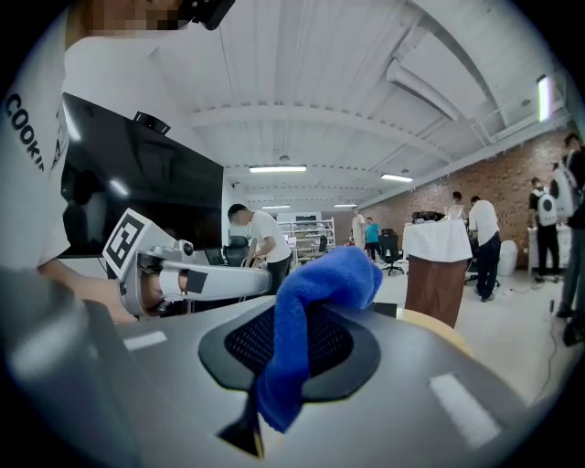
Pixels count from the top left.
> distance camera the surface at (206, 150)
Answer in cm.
216.0
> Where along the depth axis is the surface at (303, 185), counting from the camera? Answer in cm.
462.3
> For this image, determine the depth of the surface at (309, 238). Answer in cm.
494.0
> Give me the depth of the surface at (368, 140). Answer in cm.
236.9
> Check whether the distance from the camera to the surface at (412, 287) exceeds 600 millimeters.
Yes.
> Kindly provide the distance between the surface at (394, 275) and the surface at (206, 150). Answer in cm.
491.9
